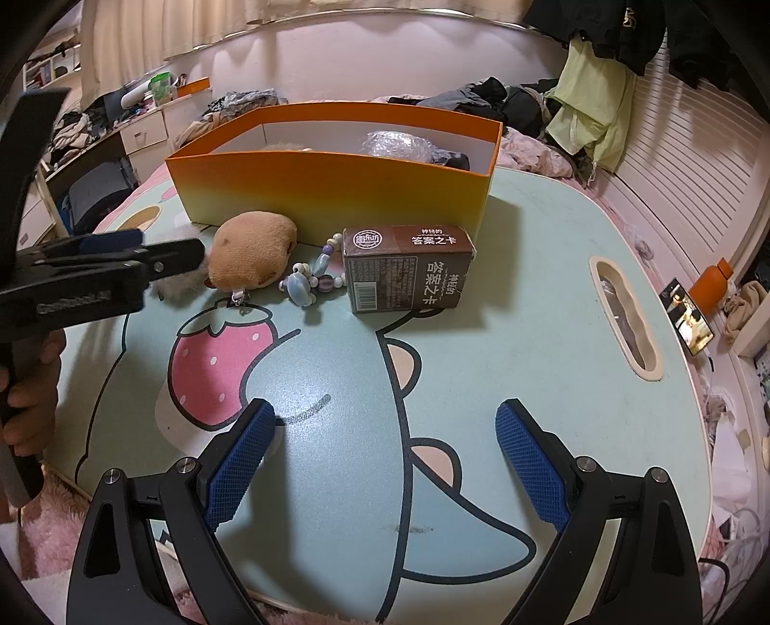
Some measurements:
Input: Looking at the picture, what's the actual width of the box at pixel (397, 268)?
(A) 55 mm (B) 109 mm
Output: A
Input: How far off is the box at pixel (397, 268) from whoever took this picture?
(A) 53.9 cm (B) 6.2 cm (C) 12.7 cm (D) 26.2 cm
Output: C
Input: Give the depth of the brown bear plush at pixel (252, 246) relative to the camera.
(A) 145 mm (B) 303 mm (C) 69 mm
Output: A
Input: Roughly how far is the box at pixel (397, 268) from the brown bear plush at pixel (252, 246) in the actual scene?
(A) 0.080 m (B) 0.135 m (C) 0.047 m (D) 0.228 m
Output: A
